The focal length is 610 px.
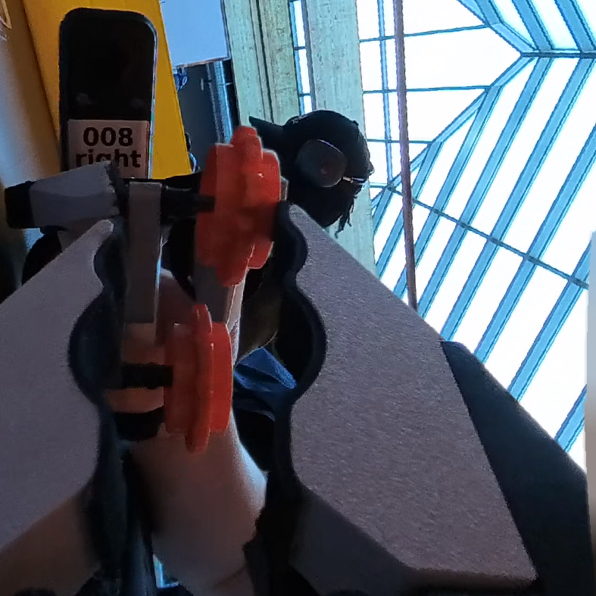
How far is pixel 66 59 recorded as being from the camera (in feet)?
0.86

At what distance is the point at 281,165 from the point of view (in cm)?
26.3

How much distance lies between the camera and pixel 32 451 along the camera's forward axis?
7.3cm

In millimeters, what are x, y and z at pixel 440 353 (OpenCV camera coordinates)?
(20, 8, 97)

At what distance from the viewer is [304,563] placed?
75 mm

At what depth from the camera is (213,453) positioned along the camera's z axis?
35.4cm

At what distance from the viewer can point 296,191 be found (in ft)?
0.88

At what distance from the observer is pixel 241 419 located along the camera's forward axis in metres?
1.33

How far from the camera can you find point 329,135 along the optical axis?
259 millimetres

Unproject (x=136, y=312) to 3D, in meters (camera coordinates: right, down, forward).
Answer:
(-0.041, 0.003, 0.147)

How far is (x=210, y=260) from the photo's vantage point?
0.482ft
